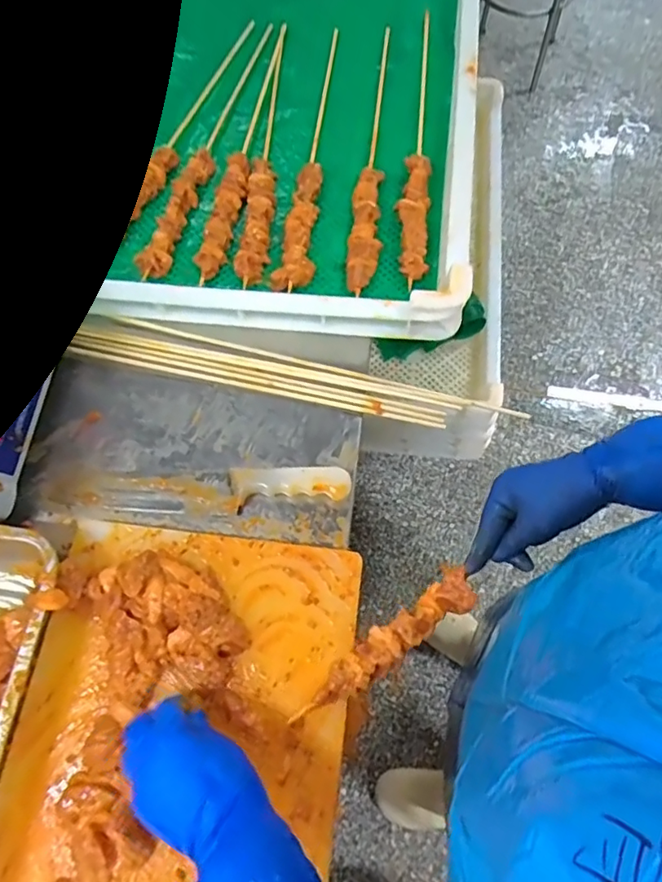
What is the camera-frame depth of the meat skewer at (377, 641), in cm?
46.2
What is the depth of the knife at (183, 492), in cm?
55.9
